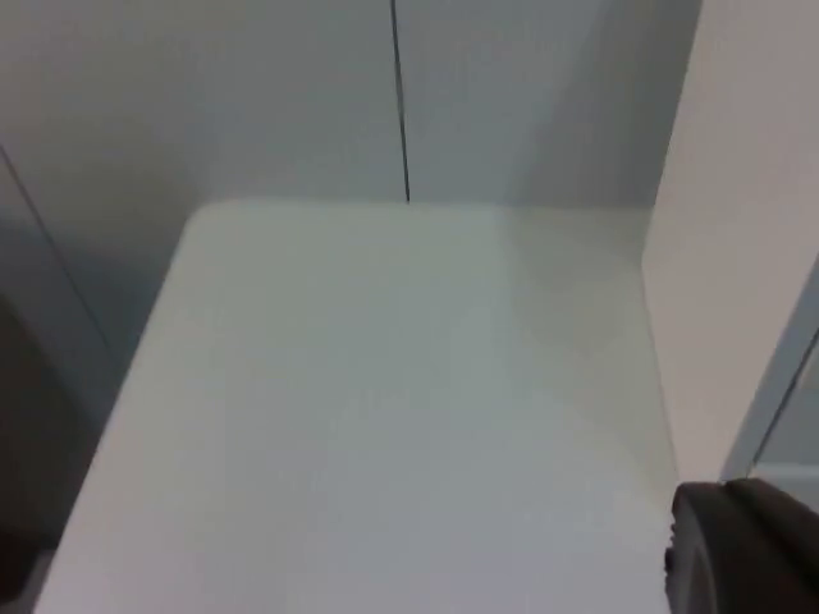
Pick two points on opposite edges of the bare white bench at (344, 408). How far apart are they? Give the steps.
Real size ≈ 42.7 cm
Edges: (115, 408), (663, 408)
Apparent size = 663 - 115 = 548 px
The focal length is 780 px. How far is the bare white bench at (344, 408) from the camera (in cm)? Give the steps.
Depth = focal length · real size / apparent size = 780 · 42.7 / 548 = 60.8 cm
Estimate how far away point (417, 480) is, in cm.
57.1
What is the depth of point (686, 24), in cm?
61.1
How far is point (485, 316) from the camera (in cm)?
67.1
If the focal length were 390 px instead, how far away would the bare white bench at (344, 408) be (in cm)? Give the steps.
Depth = focal length · real size / apparent size = 390 · 42.7 / 548 = 30.4 cm
